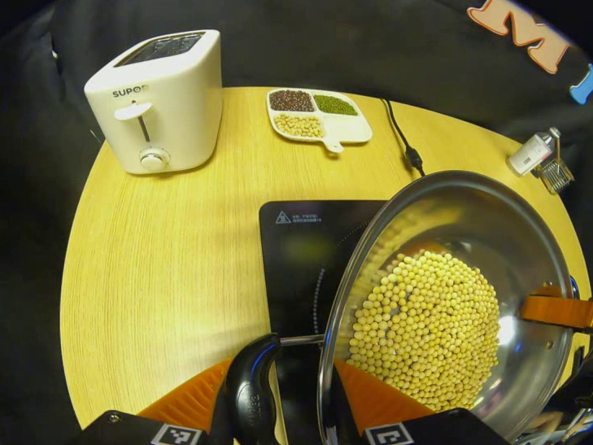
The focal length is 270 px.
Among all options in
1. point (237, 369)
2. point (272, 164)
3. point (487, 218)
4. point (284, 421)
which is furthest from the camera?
point (272, 164)

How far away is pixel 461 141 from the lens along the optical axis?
1.523 feet

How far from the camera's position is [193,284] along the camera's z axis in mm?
226

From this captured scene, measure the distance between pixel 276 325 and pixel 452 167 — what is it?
0.419 meters

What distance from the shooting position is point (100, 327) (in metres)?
0.182

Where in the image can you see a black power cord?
(409,150)

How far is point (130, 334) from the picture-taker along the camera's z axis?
0.612 feet

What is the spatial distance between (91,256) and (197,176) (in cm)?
16.2

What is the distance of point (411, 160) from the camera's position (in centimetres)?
35.3

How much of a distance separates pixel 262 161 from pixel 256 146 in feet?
0.103

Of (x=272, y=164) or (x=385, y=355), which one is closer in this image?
(x=385, y=355)

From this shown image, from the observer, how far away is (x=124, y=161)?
0.250 m

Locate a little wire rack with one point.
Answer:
(555, 173)

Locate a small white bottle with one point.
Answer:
[529,153]

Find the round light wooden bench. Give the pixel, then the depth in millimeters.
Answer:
[161, 281], 221 millimeters

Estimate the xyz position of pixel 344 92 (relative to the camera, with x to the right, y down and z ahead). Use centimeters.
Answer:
(9.7, -29.7, 45.5)

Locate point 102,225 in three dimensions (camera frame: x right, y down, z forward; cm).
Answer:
(-22.0, -0.3, 23.7)

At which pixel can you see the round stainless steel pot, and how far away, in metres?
(454, 224), 0.198 metres

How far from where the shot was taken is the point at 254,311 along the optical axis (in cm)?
22.2

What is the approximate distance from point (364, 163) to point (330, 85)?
0.220m

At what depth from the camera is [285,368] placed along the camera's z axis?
17.1 cm

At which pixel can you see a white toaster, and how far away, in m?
(159, 102), 0.190 m

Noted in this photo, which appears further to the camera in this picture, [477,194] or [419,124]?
[419,124]
